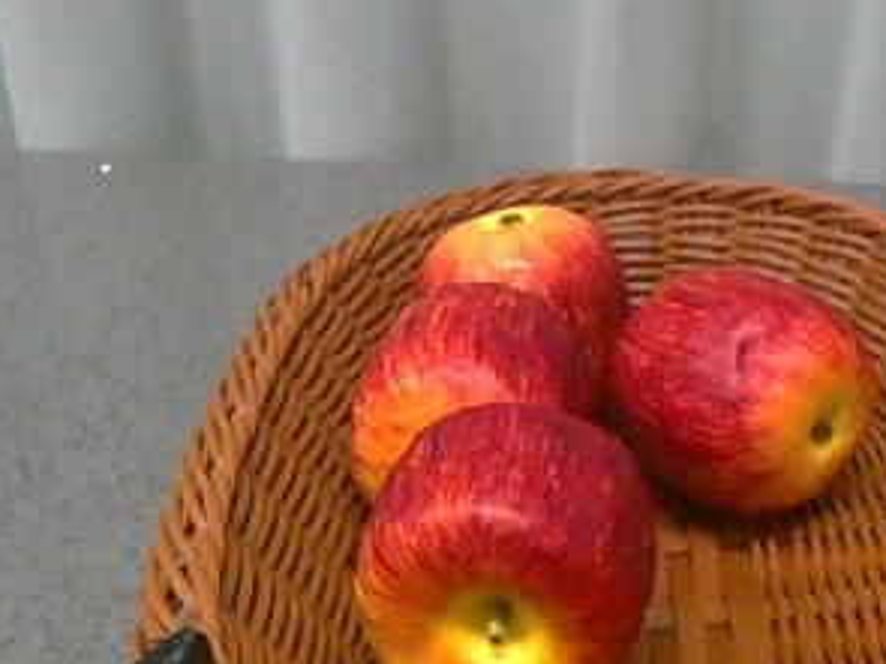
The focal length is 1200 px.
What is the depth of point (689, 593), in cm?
32.9
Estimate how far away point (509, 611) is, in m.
0.25
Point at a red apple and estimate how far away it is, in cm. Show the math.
Location: (461, 347)
Opposite edges: (352, 411), (572, 330)
Apparent span = √((572 - 352)² + (411 - 330)²) = 234 px
Real span ≈ 6.3 cm
Distance = focal length · real span / apparent span = 1200 · 6.3 / 234 = 32.3 cm
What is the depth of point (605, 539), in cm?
25.3
